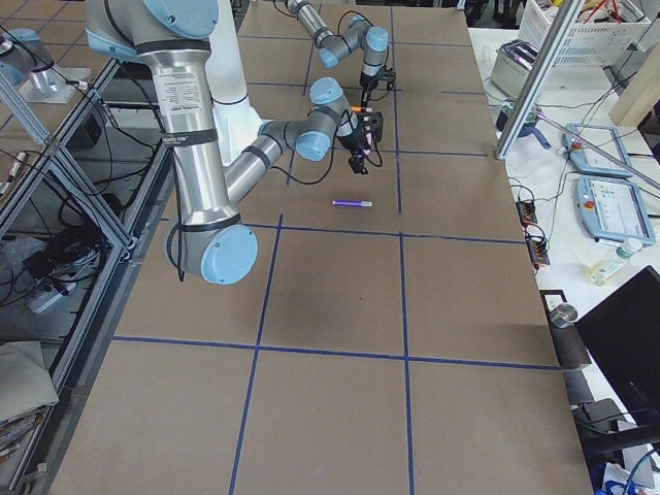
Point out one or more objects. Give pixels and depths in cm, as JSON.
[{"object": "small plastic bottle", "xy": [599, 272], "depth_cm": 121.1}, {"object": "blue pot with lid", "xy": [529, 128], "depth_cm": 160.3}, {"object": "orange black connector strip", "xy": [537, 246], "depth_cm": 128.9}, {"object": "black laptop monitor", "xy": [621, 333], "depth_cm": 85.6}, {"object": "silver toaster", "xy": [513, 62], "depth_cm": 173.9}, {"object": "aluminium frame post", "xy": [571, 15], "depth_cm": 101.0}]
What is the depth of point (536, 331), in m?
1.05
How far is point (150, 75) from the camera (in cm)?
62.0
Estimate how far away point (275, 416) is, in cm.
92.8
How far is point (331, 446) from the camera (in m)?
0.89
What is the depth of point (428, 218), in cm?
128.1
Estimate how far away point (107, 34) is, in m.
0.63
